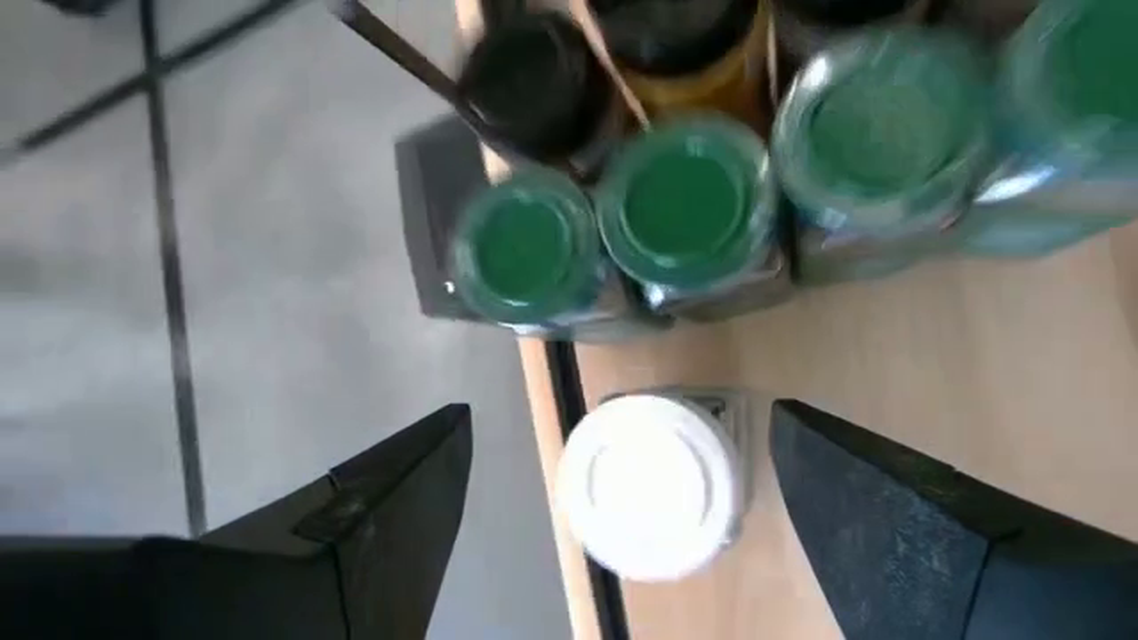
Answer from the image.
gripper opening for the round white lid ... 4.9cm
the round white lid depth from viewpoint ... 14.0cm
